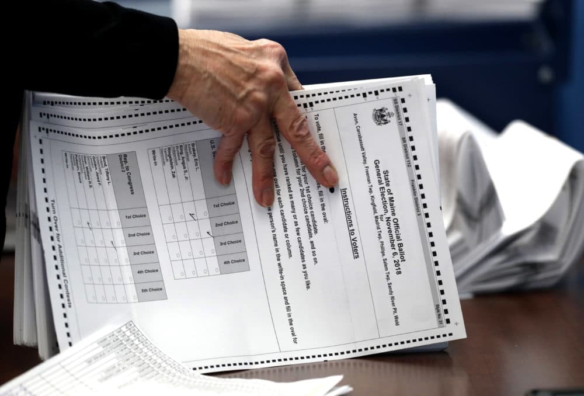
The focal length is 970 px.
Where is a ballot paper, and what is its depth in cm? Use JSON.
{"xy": [232, 244], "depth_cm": 77.5}
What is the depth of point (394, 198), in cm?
75.9
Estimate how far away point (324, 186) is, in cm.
76.2
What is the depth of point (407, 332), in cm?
76.6
